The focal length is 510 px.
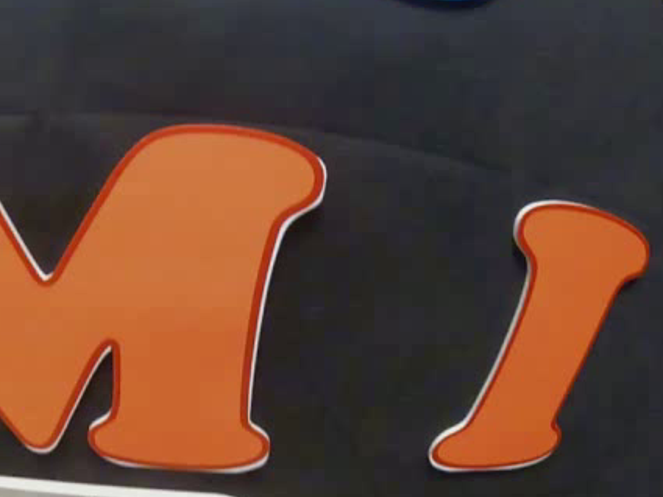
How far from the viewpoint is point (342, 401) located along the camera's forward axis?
37.5 cm

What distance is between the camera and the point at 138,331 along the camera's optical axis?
32.1cm

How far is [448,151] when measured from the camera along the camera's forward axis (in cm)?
34.5

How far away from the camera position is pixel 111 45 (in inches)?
11.06

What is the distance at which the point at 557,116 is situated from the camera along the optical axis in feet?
1.172

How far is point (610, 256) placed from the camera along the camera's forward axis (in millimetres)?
396

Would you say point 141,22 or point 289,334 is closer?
point 141,22

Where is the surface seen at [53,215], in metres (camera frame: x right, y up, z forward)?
(-0.175, 0.033, 0.291)

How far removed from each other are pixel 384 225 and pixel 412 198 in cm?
2.9

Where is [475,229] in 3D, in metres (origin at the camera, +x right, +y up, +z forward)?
(0.106, 0.020, 0.363)

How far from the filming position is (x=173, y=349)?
330mm

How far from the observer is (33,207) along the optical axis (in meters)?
0.286

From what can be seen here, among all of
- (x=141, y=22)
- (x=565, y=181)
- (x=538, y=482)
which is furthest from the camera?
(x=538, y=482)

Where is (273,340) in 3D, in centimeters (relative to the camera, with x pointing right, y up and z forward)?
(-4.1, -7.4, 34.8)

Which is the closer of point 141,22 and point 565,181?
point 141,22

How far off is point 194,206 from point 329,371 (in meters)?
0.169

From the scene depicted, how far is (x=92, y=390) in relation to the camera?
31.9 centimetres

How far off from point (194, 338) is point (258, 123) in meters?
0.171

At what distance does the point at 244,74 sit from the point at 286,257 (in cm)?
14.2

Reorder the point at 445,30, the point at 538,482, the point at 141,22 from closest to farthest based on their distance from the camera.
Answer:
the point at 141,22 < the point at 445,30 < the point at 538,482

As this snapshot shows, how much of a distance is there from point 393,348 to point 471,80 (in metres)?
0.236

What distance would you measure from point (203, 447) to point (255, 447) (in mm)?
41
